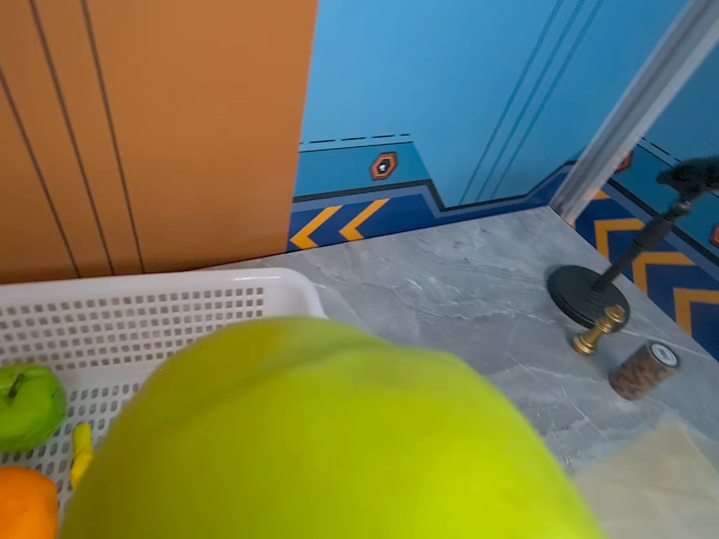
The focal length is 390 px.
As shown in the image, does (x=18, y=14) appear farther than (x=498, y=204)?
No

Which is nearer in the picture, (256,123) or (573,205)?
(256,123)

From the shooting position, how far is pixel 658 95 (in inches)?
27.12

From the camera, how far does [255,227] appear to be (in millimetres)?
526

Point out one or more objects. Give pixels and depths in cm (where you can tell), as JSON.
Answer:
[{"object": "small brown cylinder", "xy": [641, 369], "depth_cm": 51.6}, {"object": "black microphone stand", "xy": [587, 294], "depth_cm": 63.6}, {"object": "green apple", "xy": [15, 408], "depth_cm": 28.0}, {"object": "green pear", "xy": [338, 475]}]

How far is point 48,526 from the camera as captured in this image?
26.1cm

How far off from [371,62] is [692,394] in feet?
1.931

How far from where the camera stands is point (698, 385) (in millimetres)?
592

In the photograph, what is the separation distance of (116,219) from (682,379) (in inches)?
30.21

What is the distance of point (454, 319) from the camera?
560mm

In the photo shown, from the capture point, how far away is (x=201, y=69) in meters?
0.360

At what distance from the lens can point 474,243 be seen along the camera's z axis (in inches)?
27.00

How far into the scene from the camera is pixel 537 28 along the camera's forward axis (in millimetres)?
533

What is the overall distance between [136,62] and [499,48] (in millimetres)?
433

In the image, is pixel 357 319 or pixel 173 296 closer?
pixel 173 296

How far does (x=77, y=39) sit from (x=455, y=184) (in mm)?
543

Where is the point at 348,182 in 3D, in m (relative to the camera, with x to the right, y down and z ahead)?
(-0.019, -0.116, 0.558)

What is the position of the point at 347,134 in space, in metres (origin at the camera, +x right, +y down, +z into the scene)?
(-0.019, -0.162, 0.503)
